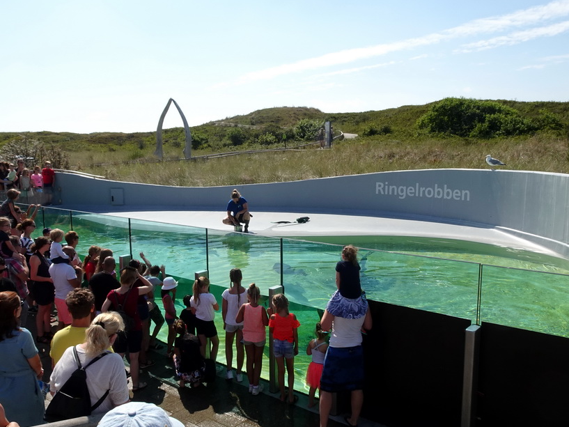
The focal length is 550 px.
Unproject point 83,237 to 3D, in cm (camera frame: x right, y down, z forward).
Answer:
(-333, 41, 911)

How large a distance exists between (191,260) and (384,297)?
10.0ft

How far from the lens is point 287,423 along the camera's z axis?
528 centimetres

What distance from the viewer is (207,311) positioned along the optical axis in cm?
615

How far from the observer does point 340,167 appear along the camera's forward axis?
20.7 meters

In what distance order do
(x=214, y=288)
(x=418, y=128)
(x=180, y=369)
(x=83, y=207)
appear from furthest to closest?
(x=418, y=128) → (x=83, y=207) → (x=214, y=288) → (x=180, y=369)

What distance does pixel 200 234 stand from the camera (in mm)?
7479

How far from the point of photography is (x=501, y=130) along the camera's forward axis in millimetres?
38297

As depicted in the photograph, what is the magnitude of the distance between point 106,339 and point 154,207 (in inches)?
702

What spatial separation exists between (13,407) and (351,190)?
15.8 metres

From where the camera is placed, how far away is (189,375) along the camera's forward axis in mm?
5880

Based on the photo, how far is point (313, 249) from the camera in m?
6.13

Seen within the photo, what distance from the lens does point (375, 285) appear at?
17.5 feet

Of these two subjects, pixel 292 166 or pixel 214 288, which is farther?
pixel 292 166

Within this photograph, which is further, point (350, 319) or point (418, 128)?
point (418, 128)

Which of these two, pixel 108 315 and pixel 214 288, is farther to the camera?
pixel 214 288

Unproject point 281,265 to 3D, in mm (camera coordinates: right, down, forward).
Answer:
(-41, 590, 6248)

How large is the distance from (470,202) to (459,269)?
12161 millimetres

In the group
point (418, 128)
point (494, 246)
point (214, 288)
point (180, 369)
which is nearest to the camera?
point (180, 369)

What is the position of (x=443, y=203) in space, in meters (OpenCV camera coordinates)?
(4.83, -0.31, 17.00)

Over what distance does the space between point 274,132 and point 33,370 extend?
5752 cm

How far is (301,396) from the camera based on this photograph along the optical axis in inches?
233

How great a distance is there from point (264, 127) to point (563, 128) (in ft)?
128
